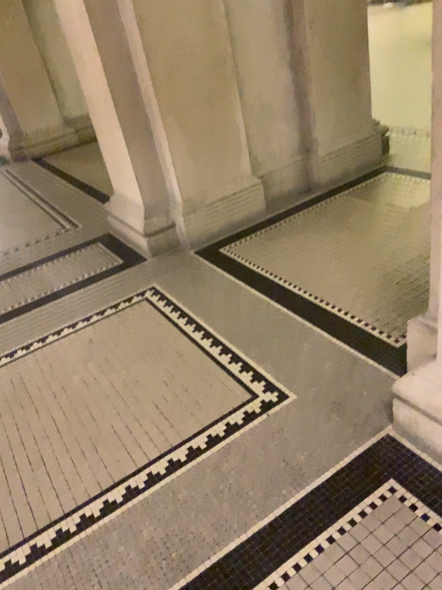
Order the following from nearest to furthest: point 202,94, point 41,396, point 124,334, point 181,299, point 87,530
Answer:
point 87,530, point 41,396, point 124,334, point 181,299, point 202,94

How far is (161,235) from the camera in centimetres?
315

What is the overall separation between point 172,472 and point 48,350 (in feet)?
3.67

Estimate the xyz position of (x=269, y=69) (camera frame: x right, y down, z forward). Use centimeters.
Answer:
(31, -139, 310)

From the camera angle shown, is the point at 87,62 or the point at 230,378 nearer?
the point at 230,378

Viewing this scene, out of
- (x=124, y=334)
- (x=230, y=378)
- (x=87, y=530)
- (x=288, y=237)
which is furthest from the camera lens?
(x=288, y=237)

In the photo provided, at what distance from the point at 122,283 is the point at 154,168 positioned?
2.37 ft

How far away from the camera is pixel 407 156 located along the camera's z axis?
3.89 meters

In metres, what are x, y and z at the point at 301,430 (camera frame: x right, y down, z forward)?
(0.28, 0.49, 1.68)

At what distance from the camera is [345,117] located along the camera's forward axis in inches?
135

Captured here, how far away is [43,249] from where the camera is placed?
370 centimetres

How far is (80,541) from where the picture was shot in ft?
4.85

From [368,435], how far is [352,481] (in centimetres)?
19

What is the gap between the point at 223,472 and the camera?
62.6 inches

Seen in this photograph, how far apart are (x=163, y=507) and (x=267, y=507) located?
0.33 meters

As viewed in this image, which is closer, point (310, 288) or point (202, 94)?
point (310, 288)

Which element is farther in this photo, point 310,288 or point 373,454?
point 310,288

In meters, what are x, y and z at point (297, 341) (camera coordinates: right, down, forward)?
(0.33, 0.23, 2.11)

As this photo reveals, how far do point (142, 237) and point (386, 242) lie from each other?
1503 mm

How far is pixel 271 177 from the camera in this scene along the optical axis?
3.37 m

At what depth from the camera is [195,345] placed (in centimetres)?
222

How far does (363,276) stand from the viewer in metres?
2.44

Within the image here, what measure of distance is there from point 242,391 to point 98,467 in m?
0.59
